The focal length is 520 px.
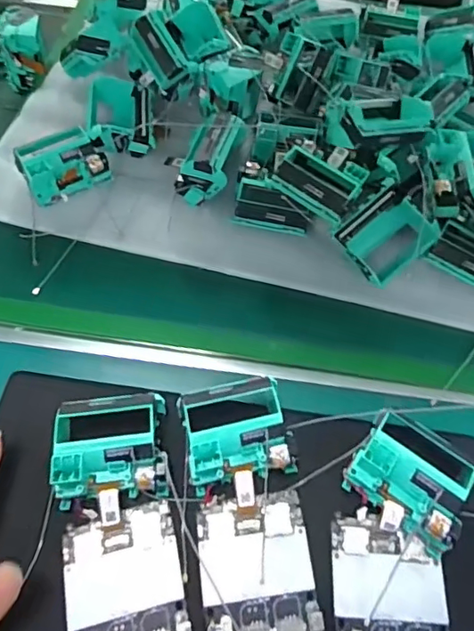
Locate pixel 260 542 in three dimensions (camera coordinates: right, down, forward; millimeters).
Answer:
(15, 133, 352)

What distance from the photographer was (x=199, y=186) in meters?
0.437

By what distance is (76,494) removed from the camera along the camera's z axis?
1.130 ft

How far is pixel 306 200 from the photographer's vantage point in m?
0.395

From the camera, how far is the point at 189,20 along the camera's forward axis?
49.0 cm

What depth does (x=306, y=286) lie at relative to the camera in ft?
1.595

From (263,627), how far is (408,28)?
567mm

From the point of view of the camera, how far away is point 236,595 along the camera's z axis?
0.341 metres

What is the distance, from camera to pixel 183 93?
479 millimetres

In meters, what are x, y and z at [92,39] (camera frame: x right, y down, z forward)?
(-0.141, -0.273, 0.462)

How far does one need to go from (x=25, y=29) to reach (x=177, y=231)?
284mm

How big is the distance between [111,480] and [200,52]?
36.2 centimetres

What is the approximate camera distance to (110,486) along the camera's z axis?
34.8 centimetres

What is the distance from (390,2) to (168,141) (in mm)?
330

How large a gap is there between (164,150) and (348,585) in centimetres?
36.4

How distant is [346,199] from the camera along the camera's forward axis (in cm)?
38.7

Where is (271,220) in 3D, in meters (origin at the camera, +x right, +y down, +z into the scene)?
(0.029, -0.086, 0.427)
